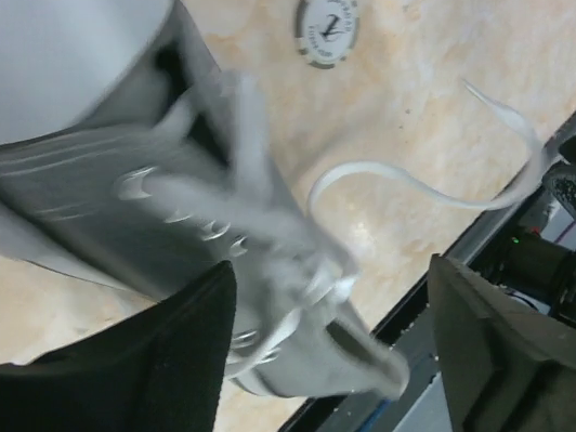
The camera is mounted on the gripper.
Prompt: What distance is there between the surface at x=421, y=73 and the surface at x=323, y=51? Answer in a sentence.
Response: It comes to 3.6 inches.

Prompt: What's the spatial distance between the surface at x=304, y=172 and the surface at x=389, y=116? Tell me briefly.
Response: approx 2.8 inches

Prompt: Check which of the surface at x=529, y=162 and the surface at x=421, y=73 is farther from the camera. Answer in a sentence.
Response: I think the surface at x=529, y=162.

